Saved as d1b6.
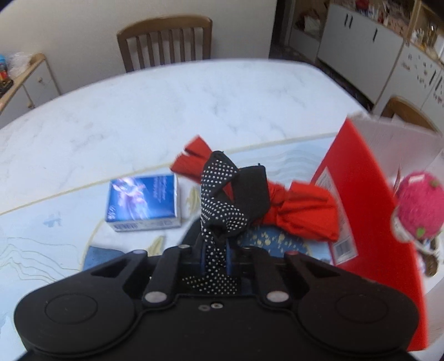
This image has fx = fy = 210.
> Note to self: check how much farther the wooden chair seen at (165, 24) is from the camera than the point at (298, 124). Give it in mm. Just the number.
399
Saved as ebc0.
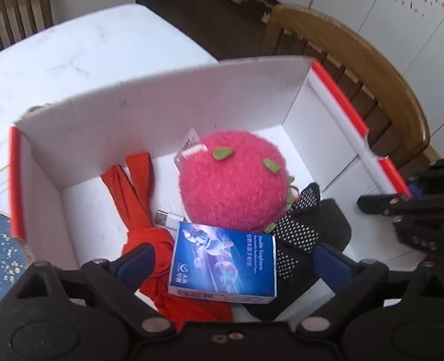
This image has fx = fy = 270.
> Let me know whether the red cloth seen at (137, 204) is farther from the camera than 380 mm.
Nope
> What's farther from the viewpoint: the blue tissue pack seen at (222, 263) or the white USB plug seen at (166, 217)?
white USB plug
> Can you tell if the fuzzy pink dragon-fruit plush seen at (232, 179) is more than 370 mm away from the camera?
Nope
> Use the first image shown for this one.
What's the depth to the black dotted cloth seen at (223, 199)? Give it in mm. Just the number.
139
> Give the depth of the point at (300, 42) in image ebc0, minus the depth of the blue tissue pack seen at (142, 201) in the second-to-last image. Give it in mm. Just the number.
359
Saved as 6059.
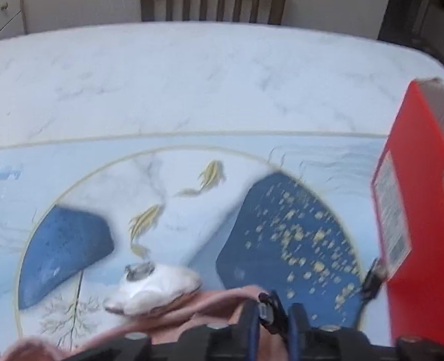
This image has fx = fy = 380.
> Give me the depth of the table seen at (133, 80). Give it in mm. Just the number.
426
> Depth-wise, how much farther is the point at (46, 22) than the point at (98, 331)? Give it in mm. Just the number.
897
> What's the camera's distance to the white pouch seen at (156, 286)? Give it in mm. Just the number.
197
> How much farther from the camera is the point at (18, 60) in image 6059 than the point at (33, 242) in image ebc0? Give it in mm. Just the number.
339
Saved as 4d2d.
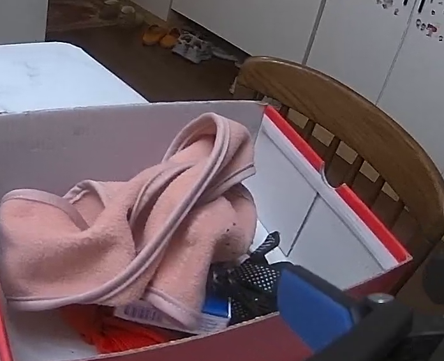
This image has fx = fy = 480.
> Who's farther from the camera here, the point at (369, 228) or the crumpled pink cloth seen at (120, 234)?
point at (369, 228)
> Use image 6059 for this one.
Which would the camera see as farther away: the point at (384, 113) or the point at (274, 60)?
point at (274, 60)
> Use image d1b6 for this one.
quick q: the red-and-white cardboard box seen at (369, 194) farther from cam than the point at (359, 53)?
Nope
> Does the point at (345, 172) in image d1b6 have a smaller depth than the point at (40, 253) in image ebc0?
Nope
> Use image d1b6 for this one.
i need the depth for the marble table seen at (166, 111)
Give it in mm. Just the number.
310
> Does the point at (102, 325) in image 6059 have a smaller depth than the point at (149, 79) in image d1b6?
Yep
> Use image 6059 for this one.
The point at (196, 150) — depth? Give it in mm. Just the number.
336
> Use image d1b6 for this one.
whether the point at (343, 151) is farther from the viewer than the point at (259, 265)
Yep
